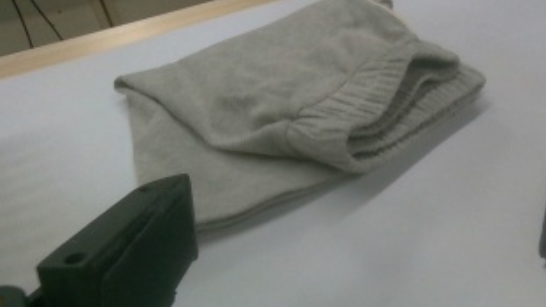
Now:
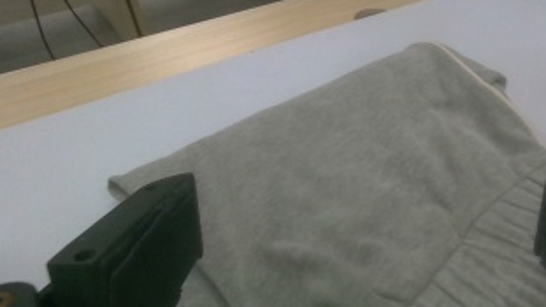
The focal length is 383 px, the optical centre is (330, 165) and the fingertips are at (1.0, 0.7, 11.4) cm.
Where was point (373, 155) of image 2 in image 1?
[299, 55]
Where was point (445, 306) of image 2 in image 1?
[333, 104]
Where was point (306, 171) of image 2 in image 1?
[252, 65]
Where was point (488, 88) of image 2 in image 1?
[378, 5]
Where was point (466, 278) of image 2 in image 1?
[348, 91]
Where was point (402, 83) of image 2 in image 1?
[323, 15]
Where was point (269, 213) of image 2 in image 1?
[225, 84]
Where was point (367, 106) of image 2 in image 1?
[298, 31]
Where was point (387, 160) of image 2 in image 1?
[308, 56]
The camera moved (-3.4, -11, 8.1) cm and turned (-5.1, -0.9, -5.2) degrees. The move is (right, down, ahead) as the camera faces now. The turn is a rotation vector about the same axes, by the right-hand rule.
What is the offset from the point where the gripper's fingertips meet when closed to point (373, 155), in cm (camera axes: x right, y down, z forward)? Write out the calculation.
In image 1: (299, 55)
Lens distortion: small
With the camera's turn undone = (299, 55) rotated by (5.1, 0.9, 5.2) degrees = (316, 15)
Shift in y = 15 - 155 = -140 px
Pixels from centre = 15 - 165 = -150 px
Depth = (focal length · move down - pixels from centre · move ahead) / shift = (383 · (-11) - (-150) · 8.1) / (-140) = (-4213 - (-1215)) / (-140) = -2998 / (-140) = 21.4 cm
Right of the camera = (x - centre x) · depth / focal length = (373 - 330) · 21.4 / 383 = 2.4 cm
Down from the camera = (y - centre y) · depth / focal length = (155 - 165) · 21.4 / 383 = -0.6 cm
Offset = (right, down, depth) - fingertips = (2.4, -0.6, 21.4) - (1.0, 0.7, 11.4) = (1.4, -1.3, 10.0) cm
Between the fingers? no
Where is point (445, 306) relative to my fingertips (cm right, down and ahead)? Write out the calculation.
In image 1: (333, 104)
Lens distortion: small
With the camera's turn undone = (333, 104) rotated by (5.1, 0.9, 5.2) degrees = (346, 69)
Shift in y = 69 - 306 = -237 px
Pixels from centre = 69 - 165 = -96 px
Depth = (focal length · move down - pixels from centre · move ahead) / shift = (383 · (-11) - (-96) · 8.1) / (-237) = (-4213 - (-777.6)) / (-237) = -3435.4 / (-237) = 14.5 cm
Right of the camera = (x - centre x) · depth / focal length = (445 - 330) · 14.5 / 383 = 4.4 cm
Down from the camera = (y - centre y) · depth / focal length = (306 - 165) · 14.5 / 383 = 5.3 cm
Offset = (right, down, depth) - fingertips = (4.4, 5.3, 14.5) - (1.0, 0.7, 11.4) = (3.4, 4.6, 3.1) cm
Between the fingers? no
